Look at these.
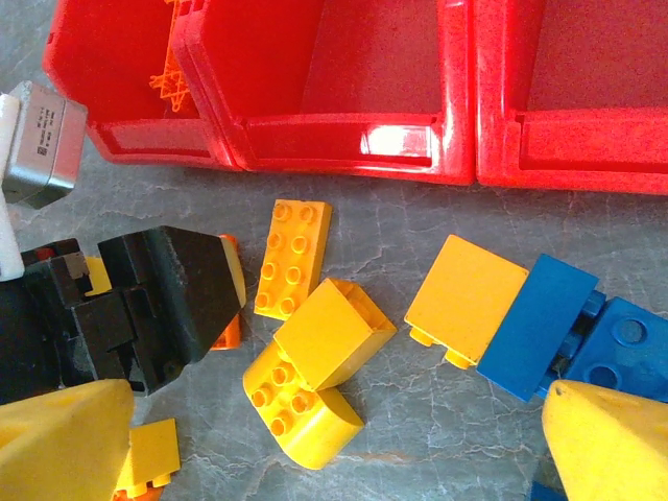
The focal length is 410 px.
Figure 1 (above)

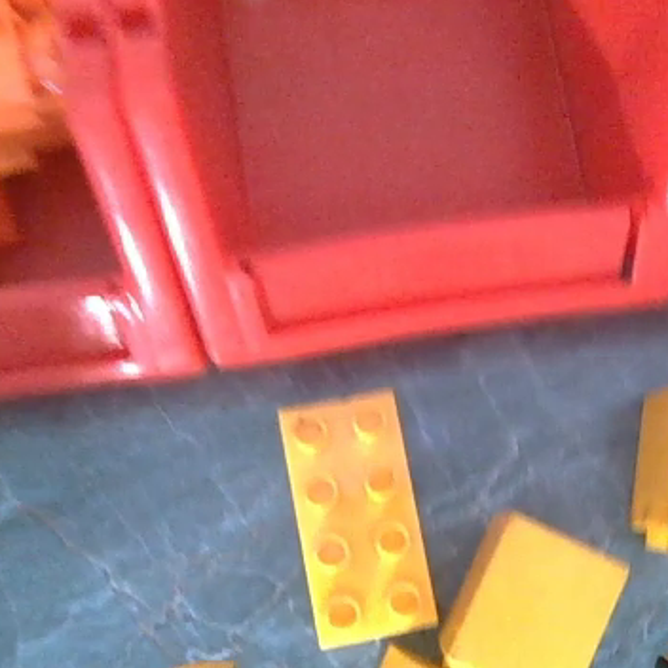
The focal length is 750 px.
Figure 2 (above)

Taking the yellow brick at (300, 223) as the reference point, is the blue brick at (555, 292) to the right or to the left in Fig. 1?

right

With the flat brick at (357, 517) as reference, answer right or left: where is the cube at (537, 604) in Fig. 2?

right

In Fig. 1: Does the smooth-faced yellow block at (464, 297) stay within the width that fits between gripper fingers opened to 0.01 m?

No

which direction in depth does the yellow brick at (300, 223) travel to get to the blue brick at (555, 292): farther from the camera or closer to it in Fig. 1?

closer

